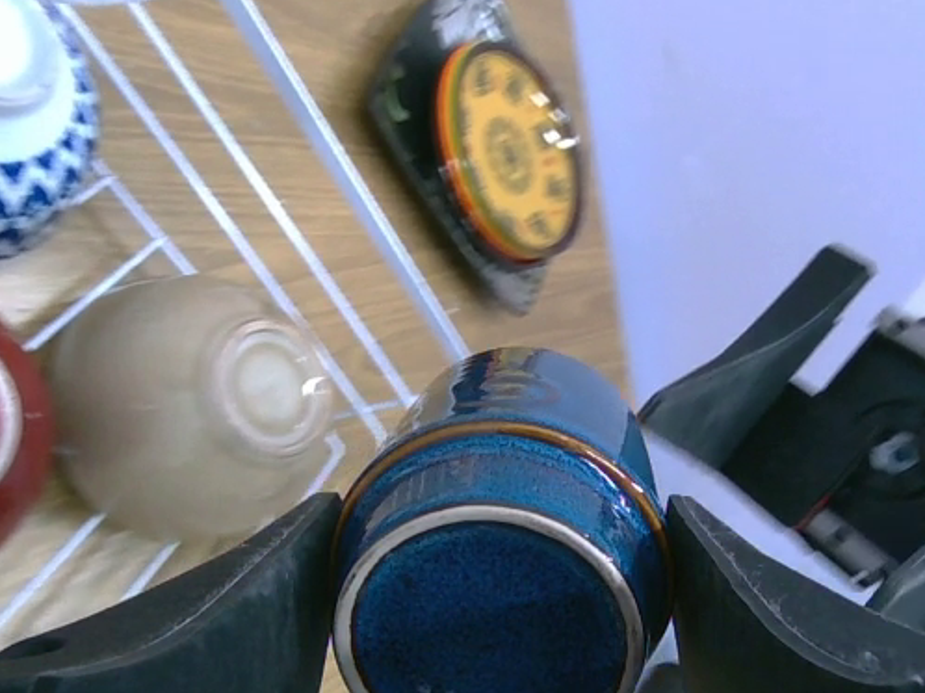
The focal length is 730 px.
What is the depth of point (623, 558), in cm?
11.4
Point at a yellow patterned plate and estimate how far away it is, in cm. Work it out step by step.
Position in the image: (500, 145)
Opposite edges: (458, 51), (558, 252)
Size in the image = √((558 − 458)² + (252 − 51)²) = 225 px
Actual size ≈ 15.3 cm
Distance = focal length × actual size / size in the image = 730 × 15.3 / 225 = 49.6 cm
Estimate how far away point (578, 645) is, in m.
0.11
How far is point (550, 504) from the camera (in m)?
0.11
